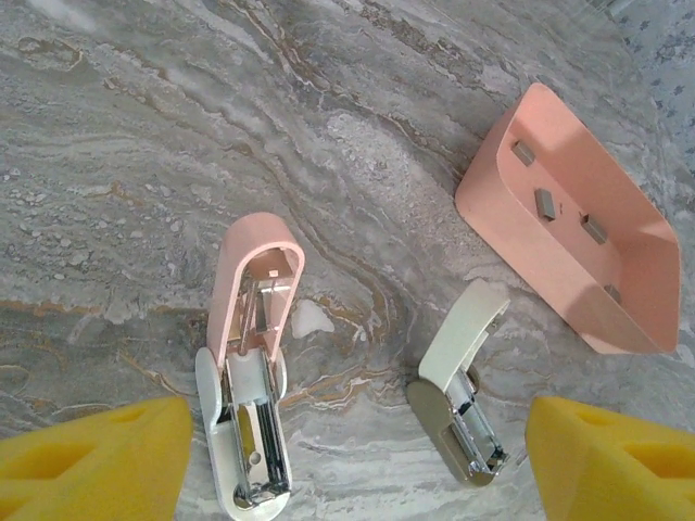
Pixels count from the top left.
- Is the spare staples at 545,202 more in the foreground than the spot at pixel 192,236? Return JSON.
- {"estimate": false}
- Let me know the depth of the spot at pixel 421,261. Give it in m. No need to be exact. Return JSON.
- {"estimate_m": 0.25}
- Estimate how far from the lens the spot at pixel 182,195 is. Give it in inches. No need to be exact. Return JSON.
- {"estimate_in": 7}
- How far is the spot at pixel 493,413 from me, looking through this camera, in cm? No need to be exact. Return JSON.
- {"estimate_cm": 24}
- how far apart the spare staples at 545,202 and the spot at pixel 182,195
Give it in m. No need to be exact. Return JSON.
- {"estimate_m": 0.26}
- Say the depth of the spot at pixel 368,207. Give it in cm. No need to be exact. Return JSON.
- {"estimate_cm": 24}
